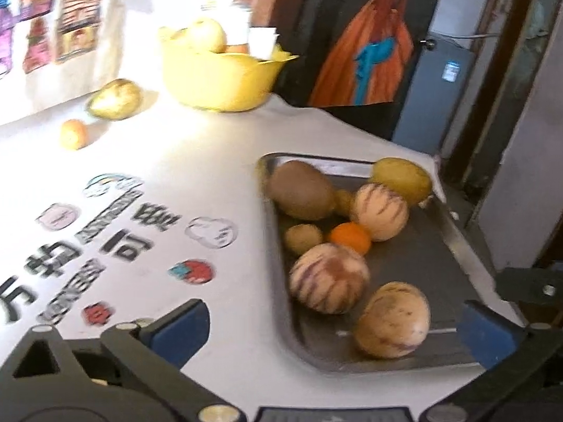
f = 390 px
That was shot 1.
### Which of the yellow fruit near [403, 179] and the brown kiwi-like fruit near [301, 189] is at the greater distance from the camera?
the yellow fruit

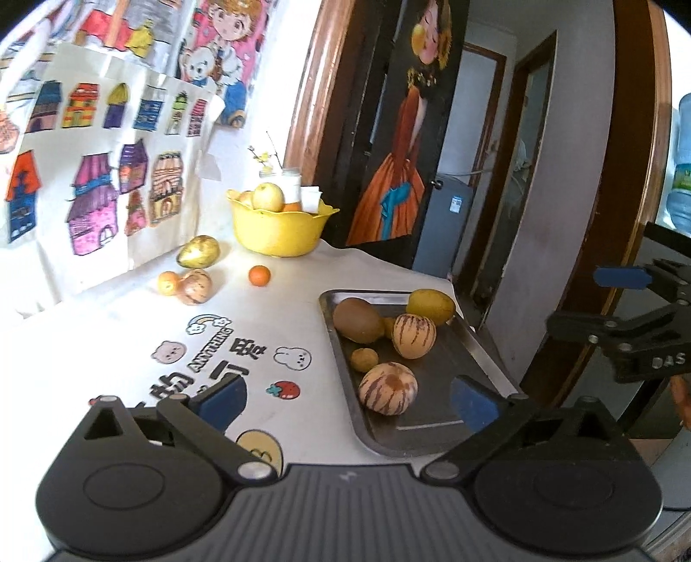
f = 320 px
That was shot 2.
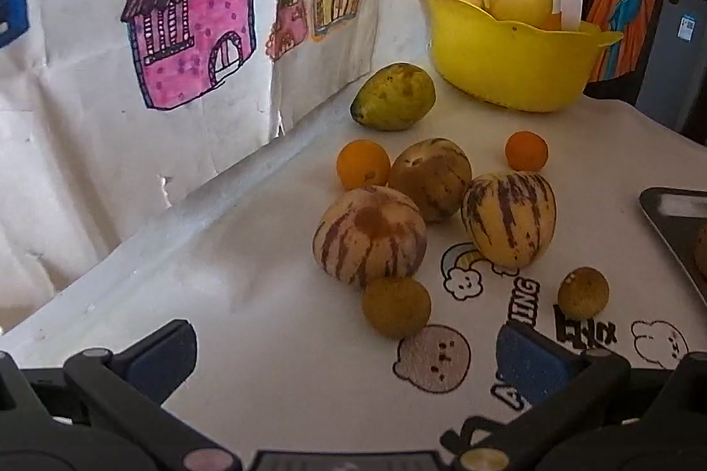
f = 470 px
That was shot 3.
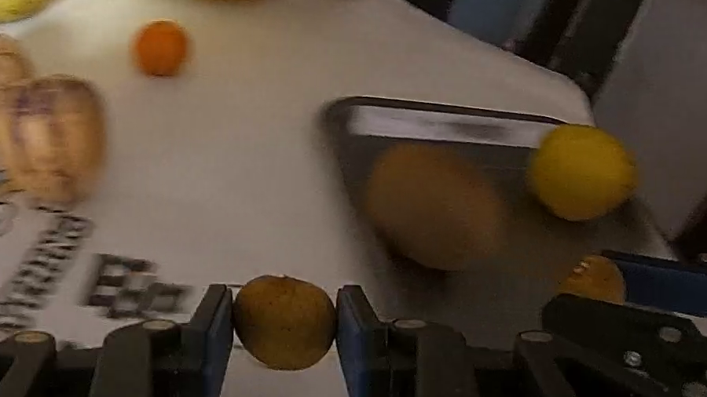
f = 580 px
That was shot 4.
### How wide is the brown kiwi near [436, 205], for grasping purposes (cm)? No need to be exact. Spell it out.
seven centimetres

